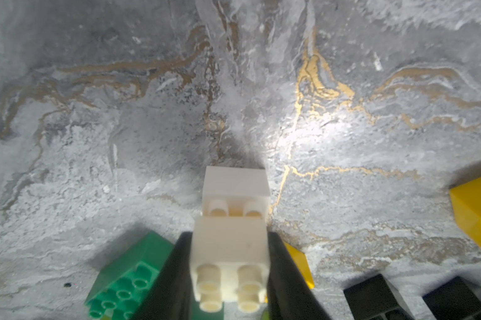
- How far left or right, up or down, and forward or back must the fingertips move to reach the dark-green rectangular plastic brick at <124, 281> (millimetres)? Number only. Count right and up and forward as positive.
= -64, -44, 11
